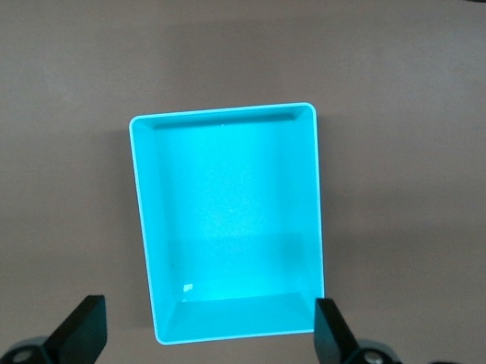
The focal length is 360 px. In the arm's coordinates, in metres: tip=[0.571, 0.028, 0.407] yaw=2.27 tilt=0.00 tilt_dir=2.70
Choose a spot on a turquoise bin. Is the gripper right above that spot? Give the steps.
Turquoise bin: pixel (227, 176)
Where the gripper would land: (226, 184)
Offset right in the picture ≈ 0.002 m
Offset up in the picture ≈ 0.013 m
Picture right, in the arm's axes = (cos(yaw), sin(yaw)) = (cos(2.27), sin(2.27)) = (-0.644, 0.765)
Picture up, in the arm's axes = (-sin(yaw), cos(yaw)) = (-0.765, -0.644)
Move = offset right × picture right + offset up × picture up = 0.002 × (-0.644, 0.765) + 0.013 × (-0.765, -0.644) = (-0.011, -0.007) m
Target = tip + move = (0.571, 0.028) + (-0.011, -0.007) = (0.560, 0.021) m
Length of the move = √((-0.011)² + (-0.007)²) = 0.013 m
Lined up (within 0.02 m)? 0.013 < 0.02, so yes
